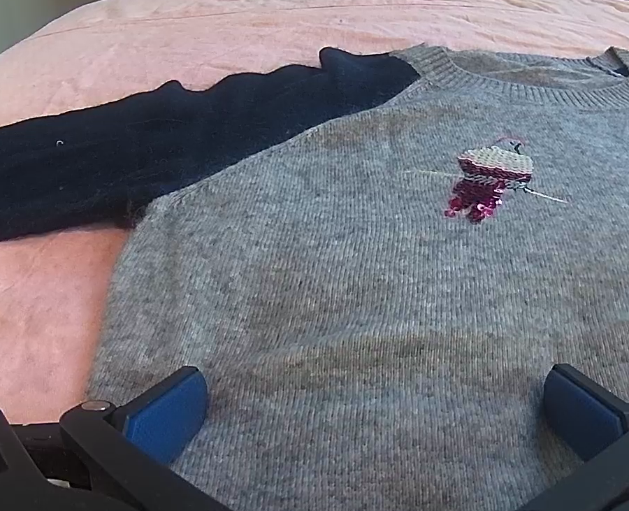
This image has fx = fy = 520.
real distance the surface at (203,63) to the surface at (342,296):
25.9 cm.
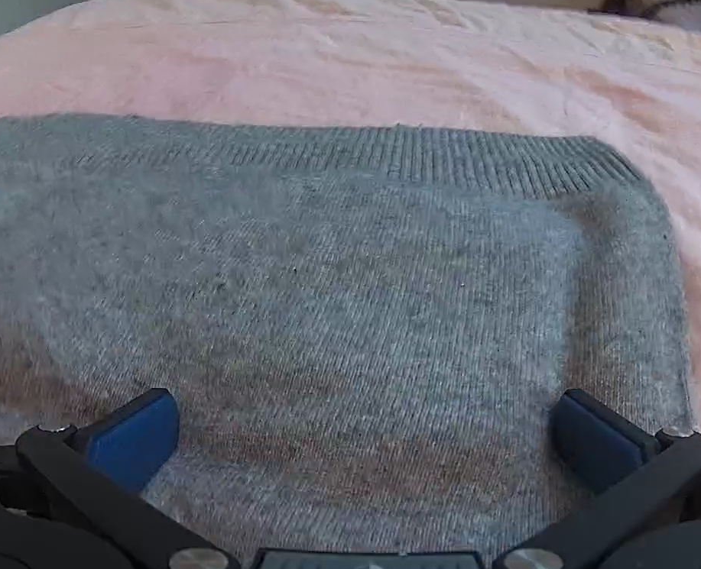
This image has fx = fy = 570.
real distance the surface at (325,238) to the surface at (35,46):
54.6 cm.
